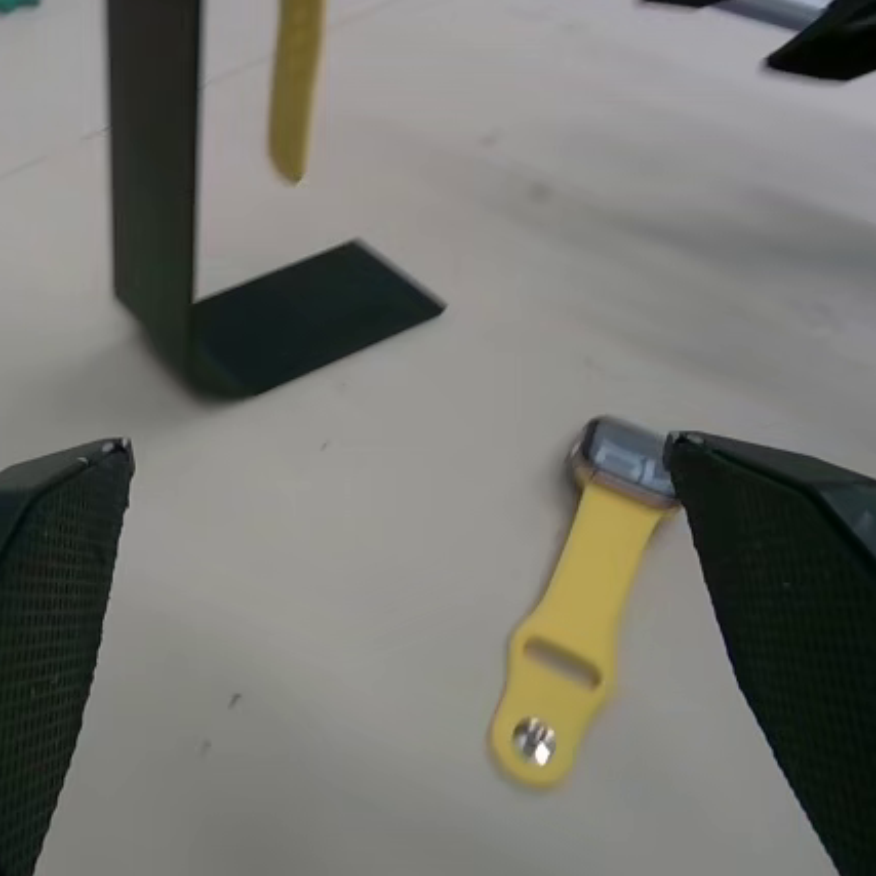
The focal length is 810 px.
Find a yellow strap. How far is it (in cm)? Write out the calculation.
Pixel: (573, 626)
Edge pixels: (522, 622), (614, 650)
Apparent size = sqrt((614 - 522)**2 + (650 - 622)**2) = 96 px
Real size ~ 2.5 cm
Depth = focal length * real size / apparent size = 810 * 2.5 / 96 = 21.1 cm
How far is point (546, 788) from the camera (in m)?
0.194
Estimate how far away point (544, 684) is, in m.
0.211
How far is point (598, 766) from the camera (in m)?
0.199
